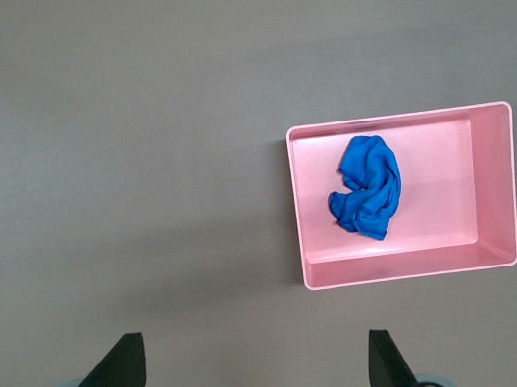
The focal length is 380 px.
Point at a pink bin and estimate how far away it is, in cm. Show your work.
Location: (495, 184)
Edges: (295, 209), (514, 183)
Size in pixels = sqrt((514 - 295)^2 + (209 - 183)^2) = 221 px
Actual size ≈ 33.4 cm
Distance from the camera = focal length * actual size / size in pixels = 380 * 33.4 / 221 = 57.4 cm
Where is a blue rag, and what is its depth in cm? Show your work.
Location: (366, 187)
Edges: (342, 176), (399, 196)
Size in pixels = sqrt((399 - 342)^2 + (196 - 176)^2) = 60 px
Actual size ≈ 9.7 cm
Distance from the camera = focal length * actual size / size in pixels = 380 * 9.7 / 60 = 61.4 cm
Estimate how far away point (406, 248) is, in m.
0.654
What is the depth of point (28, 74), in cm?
61.2
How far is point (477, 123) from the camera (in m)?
0.610
